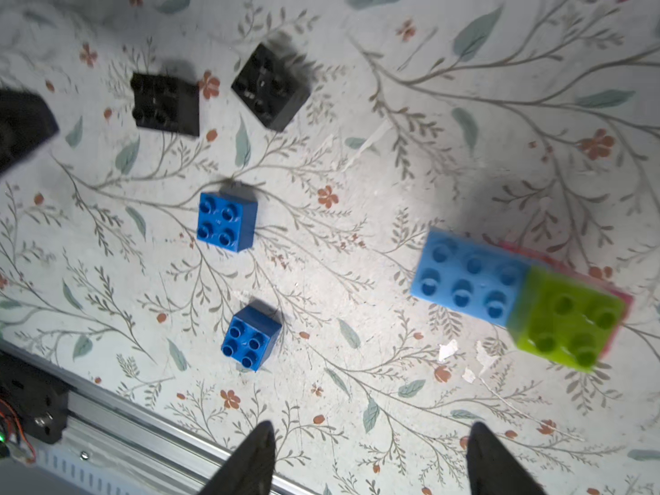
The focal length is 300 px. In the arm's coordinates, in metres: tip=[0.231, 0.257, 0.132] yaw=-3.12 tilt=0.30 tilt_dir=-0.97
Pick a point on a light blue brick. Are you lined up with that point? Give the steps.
Light blue brick: at (469, 280)
Spot straight below the gripper: (406, 303)
Error right in the picture ≈ 0.034 m
Error up in the picture ≈ 0.032 m
Picture right, in the arm's axes = (cos(yaw), sin(yaw)) = (cos(-3.12), sin(-3.12)) = (-1.000, -0.022)
Picture up, in the arm's axes = (-sin(yaw), cos(yaw)) = (0.022, -1.000)
Move = error right × picture right + error up × picture up = 0.034 × (-1.000, -0.022) + 0.032 × (0.022, -1.000) = (-0.033, -0.033) m
New position = tip + move = (0.231, 0.257) + (-0.033, -0.033) = (0.198, 0.224) m
Length of the move = √((-0.033)² + (-0.033)²) = 0.047 m
Lined up (within 0.02 m)? 0.047 ≥ 0.02, so no
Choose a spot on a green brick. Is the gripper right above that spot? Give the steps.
Green brick: at (568, 319)
Spot straight below the gripper: (406, 303)
Error right in the picture ≈ 0.071 m
Error up in the picture ≈ 0.024 m, ignoring height (the point only appears below the landing spot because of the viewpoint)
Picture right, in the arm's axes = (cos(yaw), sin(yaw)) = (cos(-3.12), sin(-3.12)) = (-1.000, -0.022)
Picture up, in the arm's axes = (-sin(yaw), cos(yaw)) = (0.022, -1.000)
Move = error right × picture right + error up × picture up = 0.071 × (-1.000, -0.022) + 0.024 × (0.022, -1.000) = (-0.070, -0.026) m
New position = tip + move = (0.231, 0.257) + (-0.070, -0.026) = (0.161, 0.231) m
Length of the move = √((-0.070)² + (-0.026)²) = 0.075 m
Lined up (within 0.02 m)? 0.075 ≥ 0.02, so no
